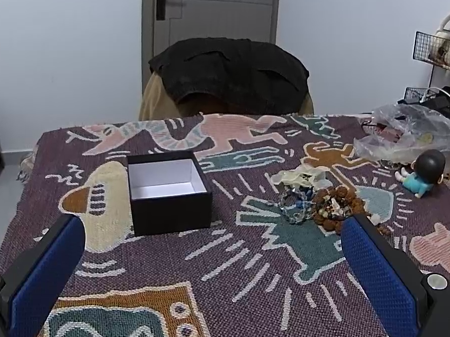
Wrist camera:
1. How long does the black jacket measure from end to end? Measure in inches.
18.9 in.
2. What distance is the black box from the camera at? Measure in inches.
14.4 in.
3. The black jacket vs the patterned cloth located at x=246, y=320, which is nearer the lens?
The patterned cloth.
